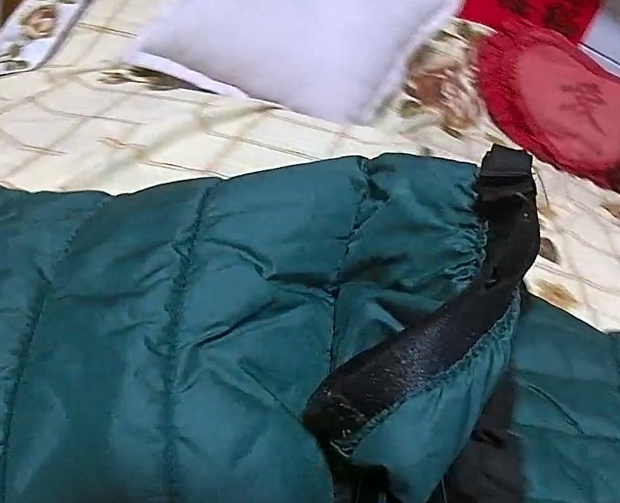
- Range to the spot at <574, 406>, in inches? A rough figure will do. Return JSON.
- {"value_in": 11}
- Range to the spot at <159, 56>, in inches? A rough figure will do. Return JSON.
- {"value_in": 26}
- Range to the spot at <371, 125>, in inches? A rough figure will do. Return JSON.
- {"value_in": 31}
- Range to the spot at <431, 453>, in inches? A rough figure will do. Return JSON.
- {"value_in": 3}
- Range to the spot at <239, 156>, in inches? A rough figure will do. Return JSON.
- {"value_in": 20}
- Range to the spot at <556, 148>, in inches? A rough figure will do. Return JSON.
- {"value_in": 36}
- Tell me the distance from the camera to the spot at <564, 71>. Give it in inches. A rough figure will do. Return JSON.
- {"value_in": 36}
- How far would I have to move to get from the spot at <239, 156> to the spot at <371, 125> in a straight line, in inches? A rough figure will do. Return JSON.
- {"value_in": 13}
